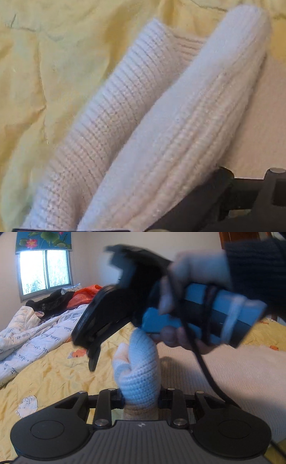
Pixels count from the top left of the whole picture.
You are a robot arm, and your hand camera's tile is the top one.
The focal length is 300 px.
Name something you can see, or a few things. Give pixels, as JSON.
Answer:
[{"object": "sweater", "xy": [177, 123]}]

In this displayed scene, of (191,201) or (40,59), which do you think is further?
(40,59)

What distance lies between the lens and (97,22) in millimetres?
236

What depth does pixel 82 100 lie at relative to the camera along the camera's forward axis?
0.221 m

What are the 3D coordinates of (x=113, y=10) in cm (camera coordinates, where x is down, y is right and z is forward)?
(-8.5, -2.2, 23.4)

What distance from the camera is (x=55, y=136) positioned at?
218mm

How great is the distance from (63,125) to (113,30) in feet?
0.272

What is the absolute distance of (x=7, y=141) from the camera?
0.740 ft

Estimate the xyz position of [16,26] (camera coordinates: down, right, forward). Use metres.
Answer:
(-0.084, -0.117, 0.257)

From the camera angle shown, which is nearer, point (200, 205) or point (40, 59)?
point (200, 205)

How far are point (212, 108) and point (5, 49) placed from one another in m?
0.215

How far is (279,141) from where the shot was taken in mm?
153

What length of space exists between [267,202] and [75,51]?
0.638 ft

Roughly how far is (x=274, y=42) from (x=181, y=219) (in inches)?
6.96

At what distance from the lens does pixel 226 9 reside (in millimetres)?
219

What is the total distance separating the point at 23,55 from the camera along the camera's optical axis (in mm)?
246

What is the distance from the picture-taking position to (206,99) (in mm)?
112
